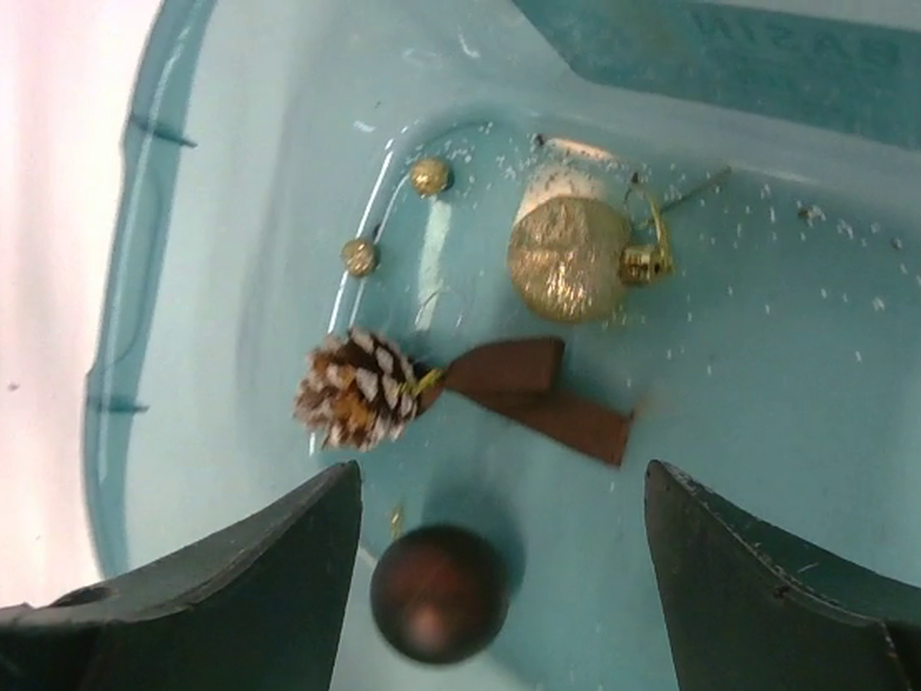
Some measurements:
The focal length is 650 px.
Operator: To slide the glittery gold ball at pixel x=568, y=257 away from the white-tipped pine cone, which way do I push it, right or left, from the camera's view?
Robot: Right
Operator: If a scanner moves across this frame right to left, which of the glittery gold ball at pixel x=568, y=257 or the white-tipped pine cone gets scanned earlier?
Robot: The glittery gold ball
